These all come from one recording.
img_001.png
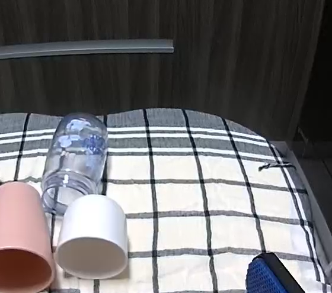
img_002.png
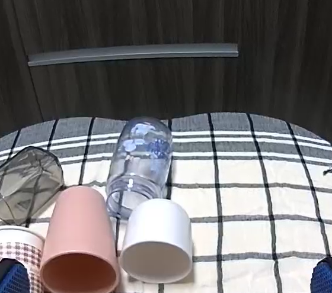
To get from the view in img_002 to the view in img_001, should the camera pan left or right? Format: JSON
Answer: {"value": "right"}
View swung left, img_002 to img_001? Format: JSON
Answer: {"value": "no"}
